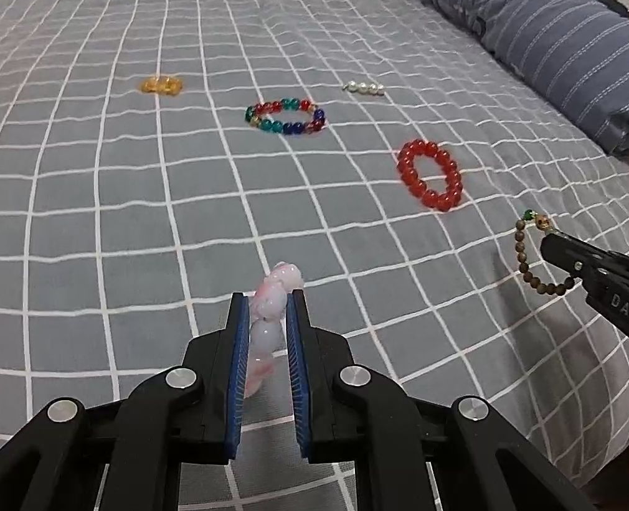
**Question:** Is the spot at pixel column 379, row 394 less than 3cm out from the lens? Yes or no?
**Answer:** no

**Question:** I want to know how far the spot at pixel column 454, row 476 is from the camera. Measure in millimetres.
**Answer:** 61mm

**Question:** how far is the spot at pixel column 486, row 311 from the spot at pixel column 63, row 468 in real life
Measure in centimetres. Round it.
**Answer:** 27cm

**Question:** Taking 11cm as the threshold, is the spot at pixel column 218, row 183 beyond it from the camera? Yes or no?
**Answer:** yes

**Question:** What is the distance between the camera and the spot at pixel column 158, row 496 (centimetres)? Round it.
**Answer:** 5cm

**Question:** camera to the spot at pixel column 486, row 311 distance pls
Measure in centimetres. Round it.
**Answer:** 26cm

